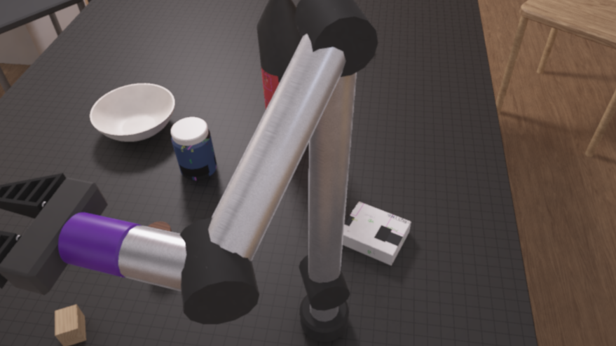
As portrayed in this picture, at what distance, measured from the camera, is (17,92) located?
3.885 ft

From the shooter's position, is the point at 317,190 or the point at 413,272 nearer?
the point at 317,190

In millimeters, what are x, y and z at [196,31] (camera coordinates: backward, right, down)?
(-1353, -293, -372)

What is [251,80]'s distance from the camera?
3.903 ft

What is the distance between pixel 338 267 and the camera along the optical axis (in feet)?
2.10

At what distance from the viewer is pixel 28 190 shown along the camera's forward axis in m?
0.45

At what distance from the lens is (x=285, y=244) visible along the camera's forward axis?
85.8 cm

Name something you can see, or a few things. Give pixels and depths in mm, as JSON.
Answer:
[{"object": "block", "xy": [70, 326], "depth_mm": 724}, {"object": "box", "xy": [375, 232], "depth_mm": 834}, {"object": "jar", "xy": [193, 148], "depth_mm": 906}, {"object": "bowl", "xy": [133, 112], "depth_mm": 1109}]

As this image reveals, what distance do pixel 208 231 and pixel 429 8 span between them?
121.3 cm

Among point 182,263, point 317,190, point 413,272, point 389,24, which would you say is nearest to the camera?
point 182,263

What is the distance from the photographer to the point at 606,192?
5.885 feet

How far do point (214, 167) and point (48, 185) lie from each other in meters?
0.52

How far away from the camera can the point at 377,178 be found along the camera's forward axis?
3.144 ft

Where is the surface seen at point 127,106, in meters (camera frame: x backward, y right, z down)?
(-1.108, -0.389, -0.144)

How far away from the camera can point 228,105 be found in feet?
3.70

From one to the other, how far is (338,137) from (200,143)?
1.584ft

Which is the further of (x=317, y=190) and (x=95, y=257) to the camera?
(x=317, y=190)

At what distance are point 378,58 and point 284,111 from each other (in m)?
0.90
